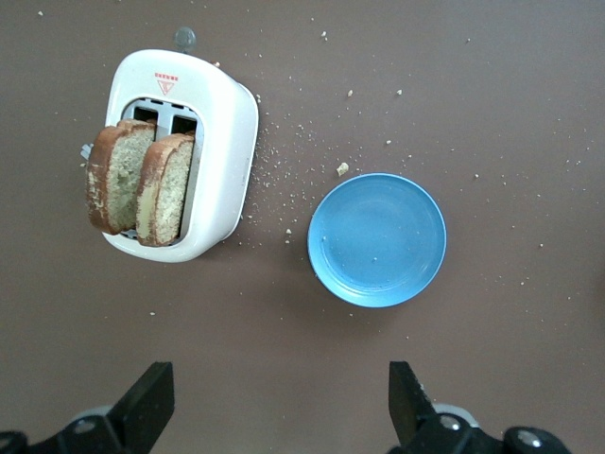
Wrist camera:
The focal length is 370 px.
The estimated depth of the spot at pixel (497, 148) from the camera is 51.4 centimetres.
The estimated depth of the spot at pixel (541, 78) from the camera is 49.4 centimetres.
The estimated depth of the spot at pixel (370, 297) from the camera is 54.8 centimetres.
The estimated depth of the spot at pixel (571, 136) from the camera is 50.7 centimetres.
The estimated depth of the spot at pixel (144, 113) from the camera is 37.9 centimetres.
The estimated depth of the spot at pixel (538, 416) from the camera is 59.4 centimetres.
